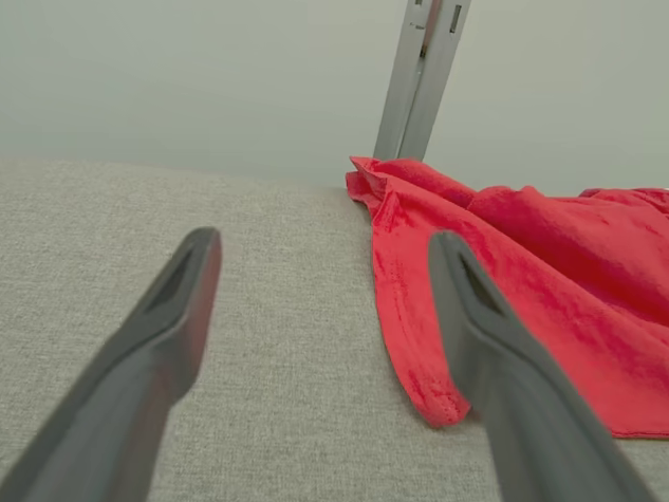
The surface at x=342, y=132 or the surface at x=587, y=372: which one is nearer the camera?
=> Comparing the surface at x=342, y=132 with the surface at x=587, y=372, the nearer to the camera is the surface at x=587, y=372.
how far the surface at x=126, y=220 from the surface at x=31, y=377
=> The direct distance between the surface at x=126, y=220 and the surface at x=31, y=377 works out to 13.7 centimeters.
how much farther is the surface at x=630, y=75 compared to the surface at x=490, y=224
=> Along the optical axis, the surface at x=630, y=75 is offset behind the surface at x=490, y=224 by 34.6 centimeters.
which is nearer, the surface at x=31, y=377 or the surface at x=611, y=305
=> Of the surface at x=31, y=377 and the surface at x=611, y=305, the one in front from the camera's view is the surface at x=31, y=377.
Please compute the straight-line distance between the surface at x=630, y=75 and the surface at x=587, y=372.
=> The direct distance between the surface at x=630, y=75 and the surface at x=587, y=372 works out to 59.5 centimeters.
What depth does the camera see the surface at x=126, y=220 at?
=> The z-distance from the camera to the surface at x=126, y=220 is 33.9 centimeters.
